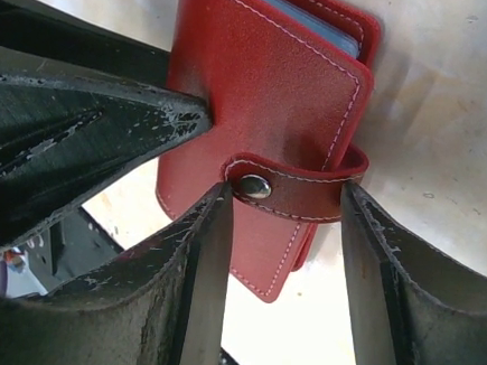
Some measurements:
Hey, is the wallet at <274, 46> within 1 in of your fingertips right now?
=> no
